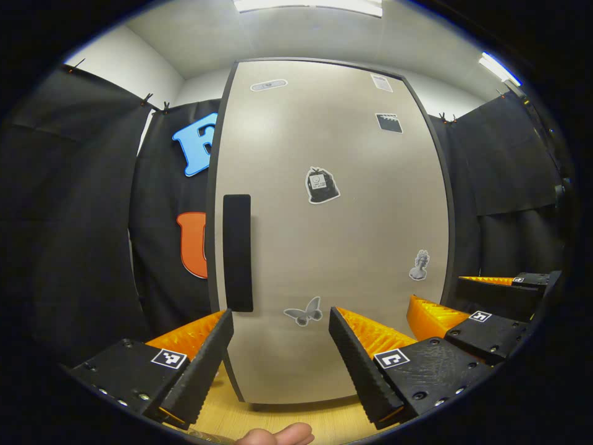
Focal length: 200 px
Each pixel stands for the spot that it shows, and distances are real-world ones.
Operator: So how far is the point at x=123, y=200 from the point at x=326, y=165? A rough figure will do.
Robot: Roughly 811mm.
Operator: Can you tell how far the point at x=123, y=200 is from the camera? A rough figure will do.
Robot: Roughly 570mm.
Operator: Which is closest to the camera between the point at x=200, y=167 and the point at x=210, y=204?
Robot: The point at x=210, y=204.
